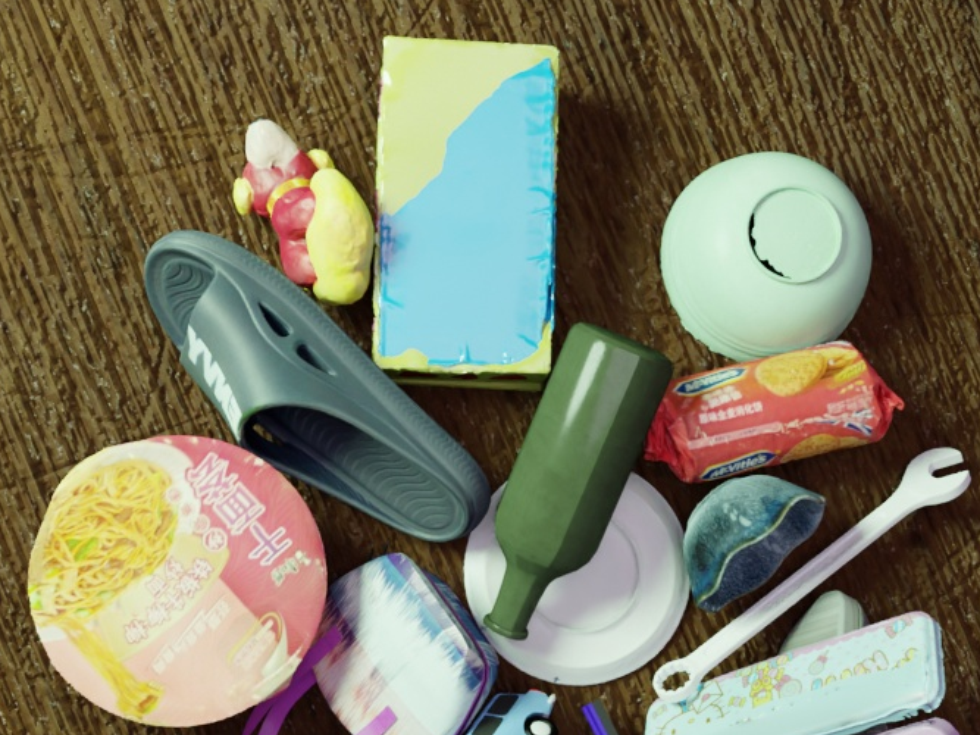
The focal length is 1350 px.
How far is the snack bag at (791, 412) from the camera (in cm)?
91.2
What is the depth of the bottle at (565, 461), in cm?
87.0
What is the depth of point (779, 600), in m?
0.913
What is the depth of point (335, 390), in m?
0.810
